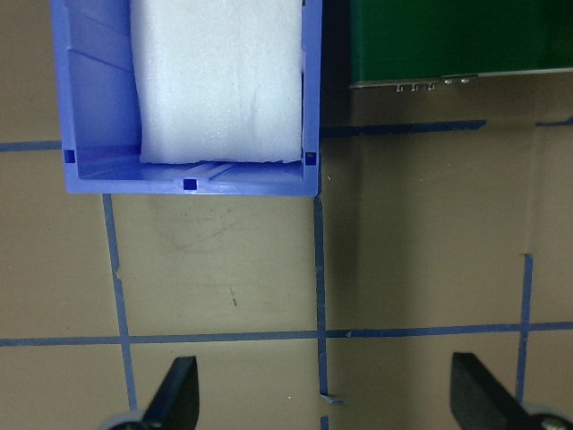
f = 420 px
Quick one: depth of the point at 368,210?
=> 0.469 m
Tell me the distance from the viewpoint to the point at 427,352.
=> 0.502 m
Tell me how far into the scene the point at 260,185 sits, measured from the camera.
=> 0.322 m
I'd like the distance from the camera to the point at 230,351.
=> 0.508 m
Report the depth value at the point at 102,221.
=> 0.479 m
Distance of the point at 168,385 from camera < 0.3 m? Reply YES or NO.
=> YES
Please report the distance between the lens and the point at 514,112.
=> 0.444 m
